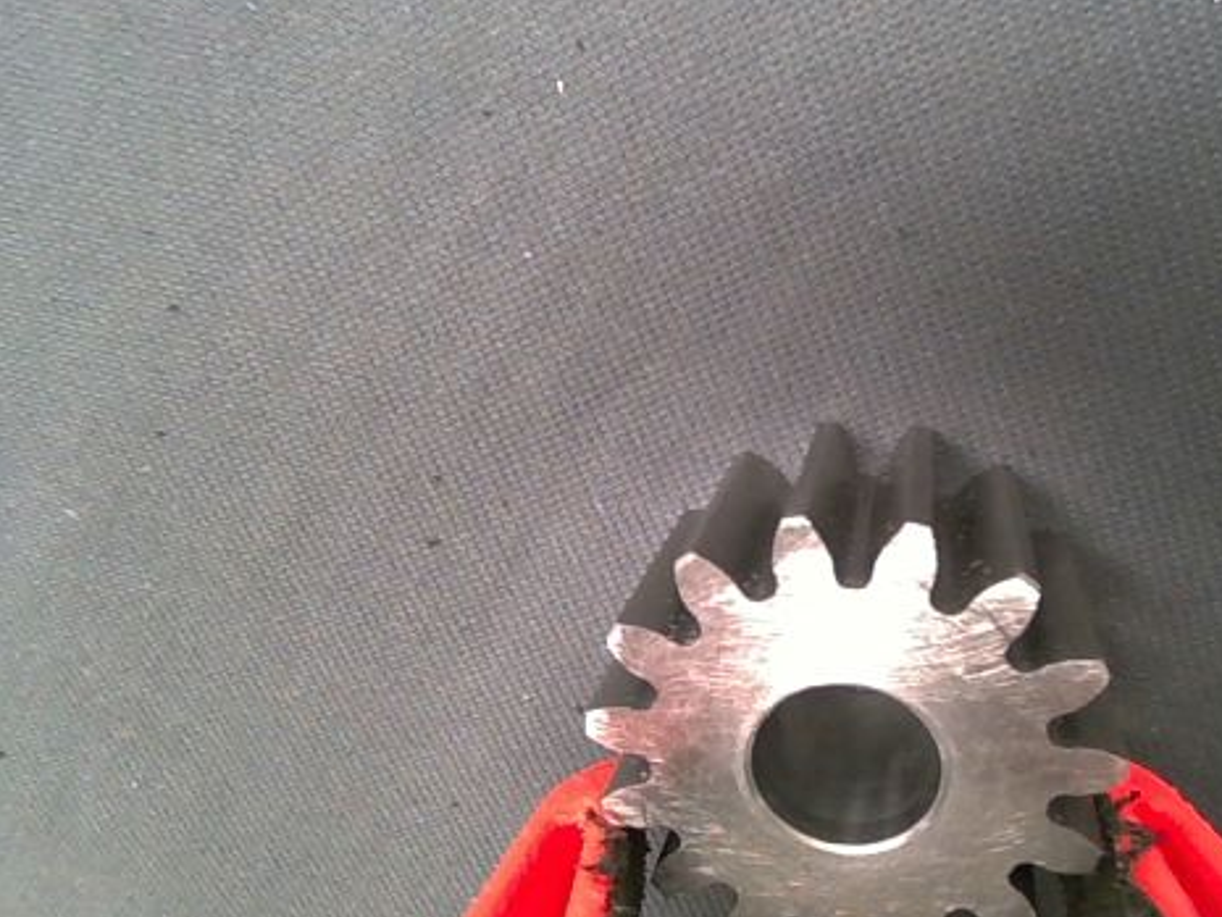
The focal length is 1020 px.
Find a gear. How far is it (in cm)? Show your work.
Position in the image: (860, 768)
Edge pixels: (619, 822), (1025, 628)
Size in pixels = √((1025 - 619)² + (822 - 628)²) = 450 px
Real size ≈ 3.6 cm
Distance = focal length · real size / size in pixels = 1020 · 3.6 / 450 = 8.2 cm
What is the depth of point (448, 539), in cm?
10.1
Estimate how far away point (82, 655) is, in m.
0.112
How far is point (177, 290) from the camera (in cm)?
9.5
